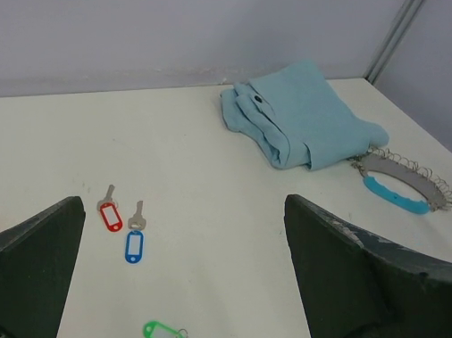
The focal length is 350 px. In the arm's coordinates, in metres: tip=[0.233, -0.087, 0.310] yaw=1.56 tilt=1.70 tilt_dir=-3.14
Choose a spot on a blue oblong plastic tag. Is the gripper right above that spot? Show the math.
Blue oblong plastic tag: pixel (135, 238)
Spot straight below the gripper: below the image
Offset right in the image ≈ -0.023 m
Offset up in the image ≈ 0.175 m
Image right, in the arm's axes = (cos(yaw), sin(yaw)) = (cos(1.56), sin(1.56)) = (0.011, 1.000)
Image up, in the arm's axes = (-sin(yaw), cos(yaw)) = (-1.000, 0.011)
Move = offset right · image right + offset up · image up = -0.023 · (0.011, 1.000) + 0.175 · (-1.000, 0.011) = (-0.175, -0.021) m
Target = tip + move = (0.233, -0.087) + (-0.175, -0.021) = (0.058, -0.108) m
Length of the move = √((-0.175)² + (-0.021)²) = 0.176 m
Lined up (within 0.02 m)? 0.176 ≥ 0.02, so no
